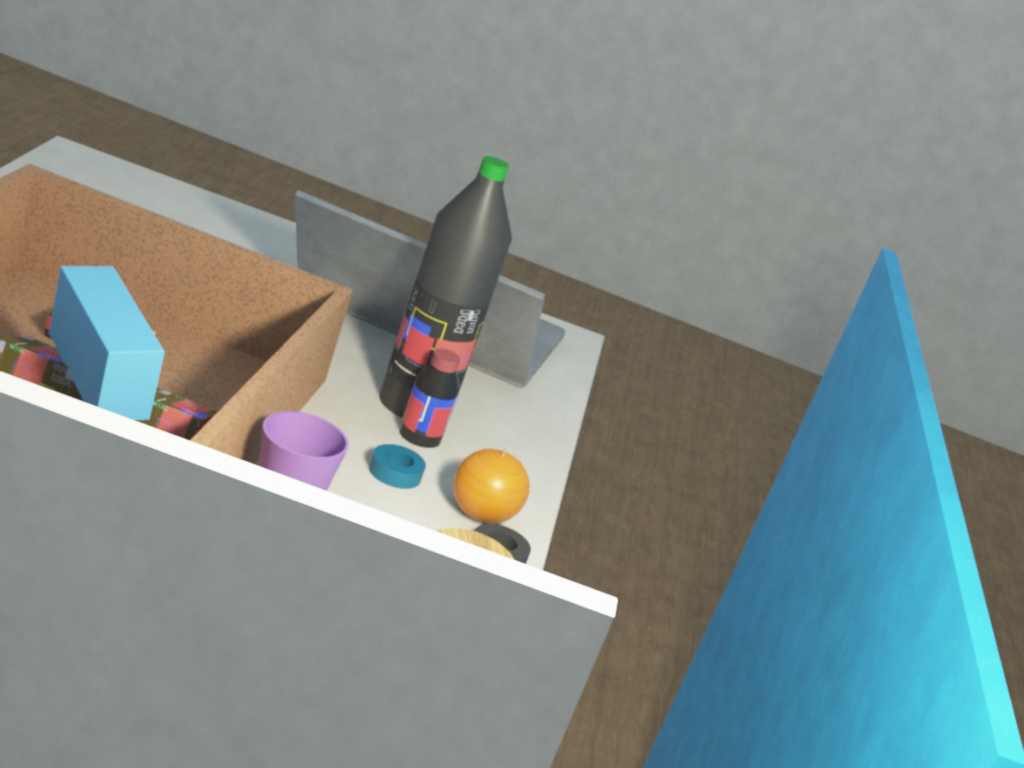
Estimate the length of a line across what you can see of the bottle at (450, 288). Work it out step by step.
Actual size ≈ 8.5 cm
Opposite edges: (417, 277), (490, 301)
Size in the image = √((490 - 417)² + (301 - 277)²) = 77 px
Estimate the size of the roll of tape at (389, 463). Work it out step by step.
Actual size ≈ 5.7 cm
Opposite edges: (371, 457), (422, 474)
Size in the image = √((422 - 371)² + (474 - 457)²) = 54 px
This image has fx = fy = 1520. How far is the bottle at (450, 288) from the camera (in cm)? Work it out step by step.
Distance = focal length · actual size / size in the image = 1520 · 8.5 / 77 = 167.8 cm
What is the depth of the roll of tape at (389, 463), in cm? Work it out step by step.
Distance = focal length · actual size / size in the image = 1520 · 5.7 / 54 = 160.4 cm
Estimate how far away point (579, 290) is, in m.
4.71
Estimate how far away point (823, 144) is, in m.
4.47
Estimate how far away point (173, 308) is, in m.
1.76
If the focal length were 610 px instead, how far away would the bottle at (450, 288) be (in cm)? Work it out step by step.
Distance = focal length · actual size / size in the image = 610 · 8.5 / 77 = 67.3 cm
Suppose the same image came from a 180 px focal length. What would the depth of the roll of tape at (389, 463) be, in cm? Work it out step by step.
Distance = focal length · actual size / size in the image = 180 · 5.7 / 54 = 19.0 cm
